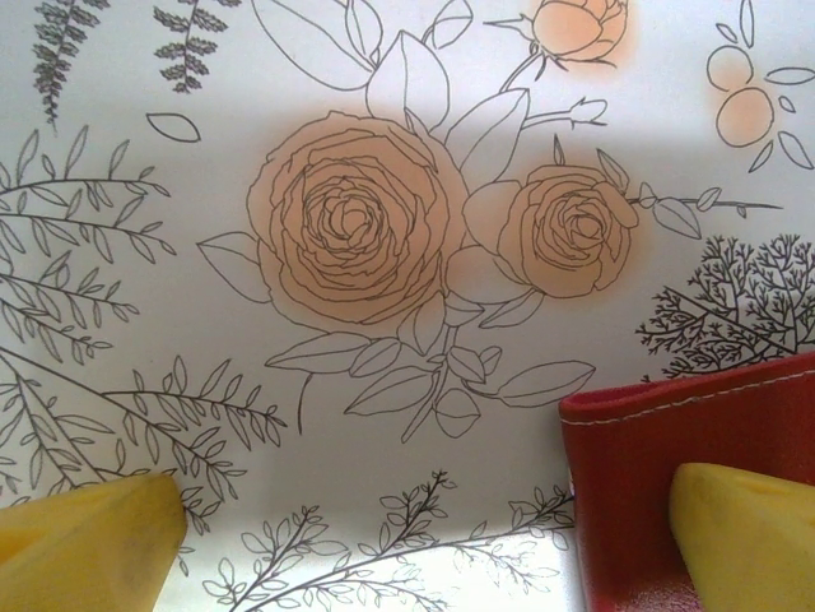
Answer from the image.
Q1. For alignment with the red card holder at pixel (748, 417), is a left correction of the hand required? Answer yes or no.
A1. No

